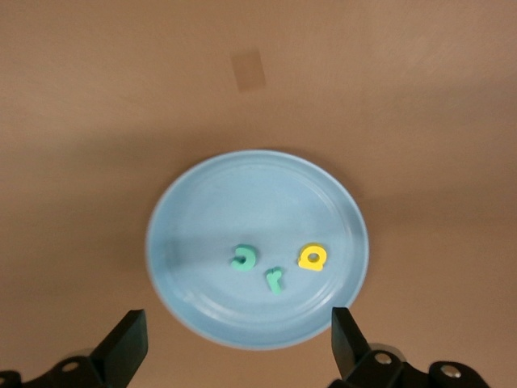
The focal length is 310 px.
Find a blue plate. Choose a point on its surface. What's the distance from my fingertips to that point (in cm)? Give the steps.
Where the fingertips would meet: at (241, 315), depth ≈ 16.4 cm
Blue plate: at (270, 201), depth ≈ 28.6 cm
Ahead = object depth − fingertip depth = 28.6 − 16.4 = 12.2 cm
Right of the fingertips ≈ 1.9 cm
Down from the fingertips ≈ -5.8 cm
Distance = √(ahead² + right² + down²) = √(12.2² + 1.9² + (-5.8)²) = 13.6 cm
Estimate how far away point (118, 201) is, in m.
0.290
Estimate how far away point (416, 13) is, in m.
0.242
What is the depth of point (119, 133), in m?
0.271
